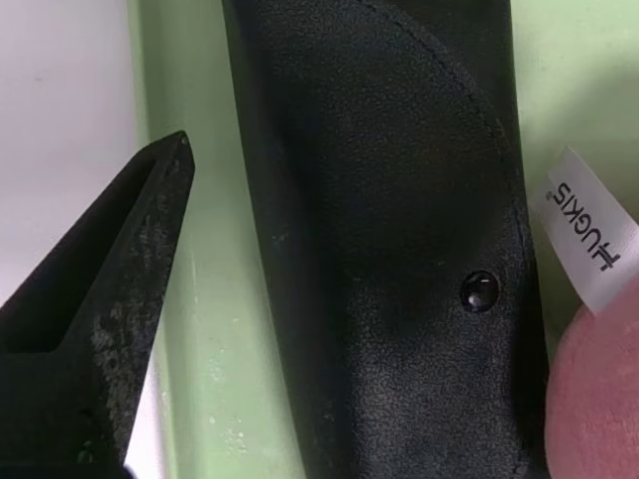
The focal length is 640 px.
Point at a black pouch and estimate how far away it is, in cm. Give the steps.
Location: (372, 67)
Endpoints: (260, 243), (526, 216)
Apparent span = √((526 - 260)² + (243 - 216)²) = 267 px
Actual span ≈ 6.4 cm
Depth = focal length · actual span / apparent span = 640 · 6.4 / 267 = 15.3 cm
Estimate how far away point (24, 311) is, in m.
0.08
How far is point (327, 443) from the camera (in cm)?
15.9
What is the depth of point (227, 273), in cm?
18.6
